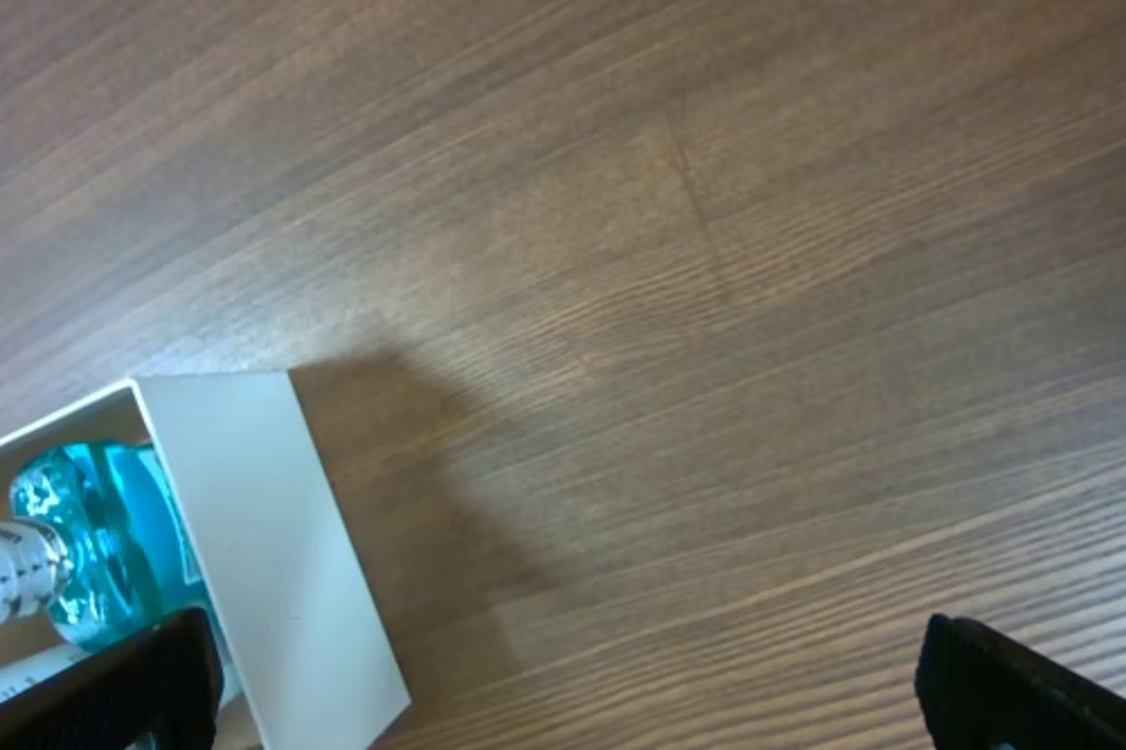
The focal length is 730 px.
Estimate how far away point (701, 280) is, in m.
0.337
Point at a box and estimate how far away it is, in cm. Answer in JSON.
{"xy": [221, 422], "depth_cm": 32.0}
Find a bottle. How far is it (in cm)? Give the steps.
Pixel: (86, 559)
Opposite edges: (60, 636), (70, 445)
Size in pixels = √((70 − 60)² + (636 − 445)²) = 191 px
Physical size ≈ 6.7 cm
Distance = focal length × physical size ÷ size in pixels = 730 × 6.7 ÷ 191 = 25.6 cm
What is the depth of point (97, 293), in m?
0.408
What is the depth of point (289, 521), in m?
0.337
